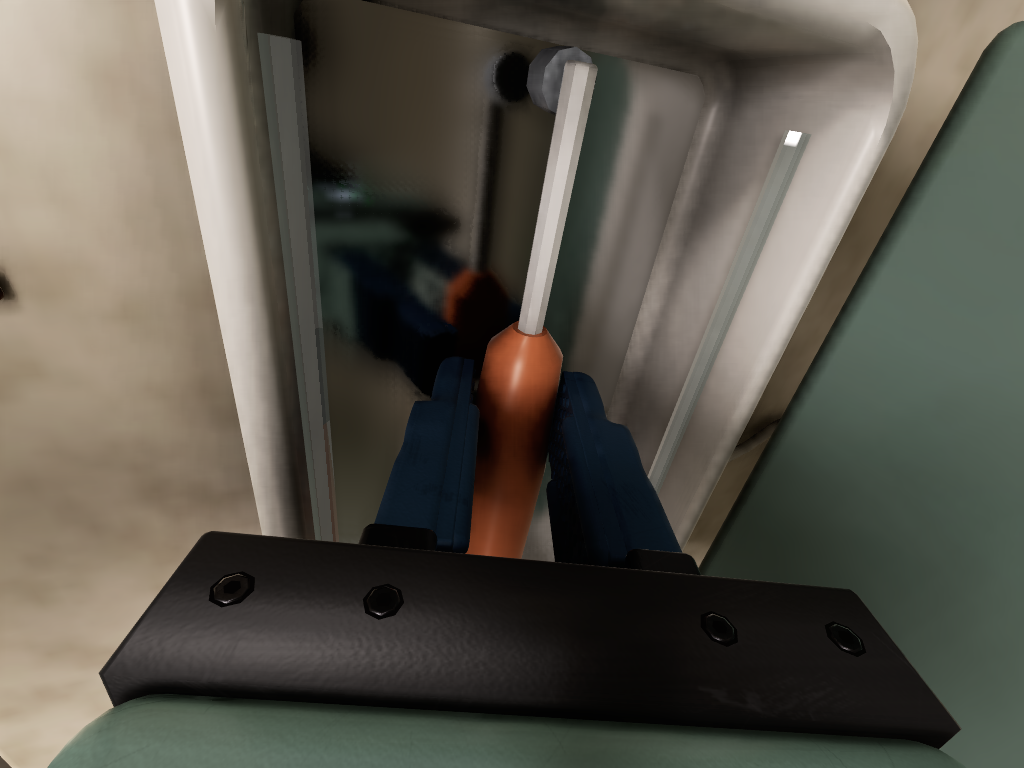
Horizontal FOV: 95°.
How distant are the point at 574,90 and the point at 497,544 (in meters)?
0.13

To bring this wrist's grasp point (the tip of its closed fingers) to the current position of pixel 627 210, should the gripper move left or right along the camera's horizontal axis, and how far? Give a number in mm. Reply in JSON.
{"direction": "right", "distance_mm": 36}

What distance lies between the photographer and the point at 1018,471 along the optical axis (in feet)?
0.33

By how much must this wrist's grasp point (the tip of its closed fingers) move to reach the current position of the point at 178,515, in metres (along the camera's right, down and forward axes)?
(-0.121, 0.042, 0.015)

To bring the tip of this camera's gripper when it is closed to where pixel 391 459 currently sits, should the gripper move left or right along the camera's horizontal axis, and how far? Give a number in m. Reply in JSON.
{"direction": "left", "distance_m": 0.044}

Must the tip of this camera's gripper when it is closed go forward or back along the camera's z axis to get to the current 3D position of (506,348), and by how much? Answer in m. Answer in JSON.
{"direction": "back", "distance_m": 0.026}

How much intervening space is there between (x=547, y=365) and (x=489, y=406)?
0.02 metres

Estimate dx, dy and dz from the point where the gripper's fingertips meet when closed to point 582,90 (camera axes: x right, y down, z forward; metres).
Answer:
(0.014, -0.066, -0.058)

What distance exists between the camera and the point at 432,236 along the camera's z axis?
0.13m

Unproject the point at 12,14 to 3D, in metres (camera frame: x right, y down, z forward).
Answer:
(-0.100, -0.074, 0.093)

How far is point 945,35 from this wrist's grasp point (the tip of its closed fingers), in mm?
211

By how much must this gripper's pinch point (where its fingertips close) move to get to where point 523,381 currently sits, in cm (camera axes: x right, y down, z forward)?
(0.3, -0.7, -2.7)

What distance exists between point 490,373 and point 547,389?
0.055 feet

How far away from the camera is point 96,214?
0.12m

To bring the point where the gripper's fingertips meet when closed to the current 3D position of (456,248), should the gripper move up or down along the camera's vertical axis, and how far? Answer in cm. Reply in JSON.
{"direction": "up", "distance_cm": 4.5}

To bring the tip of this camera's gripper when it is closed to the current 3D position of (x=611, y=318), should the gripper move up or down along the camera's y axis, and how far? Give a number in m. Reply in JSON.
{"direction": "up", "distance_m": 0.030}

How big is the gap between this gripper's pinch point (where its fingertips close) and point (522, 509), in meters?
0.04

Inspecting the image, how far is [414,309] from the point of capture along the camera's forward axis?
0.461 feet

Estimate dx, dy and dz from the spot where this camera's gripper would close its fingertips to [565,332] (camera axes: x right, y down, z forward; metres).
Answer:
(0.019, -0.024, 0.012)

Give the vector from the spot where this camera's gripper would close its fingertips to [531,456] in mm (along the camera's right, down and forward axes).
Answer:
(6, 16, -11)
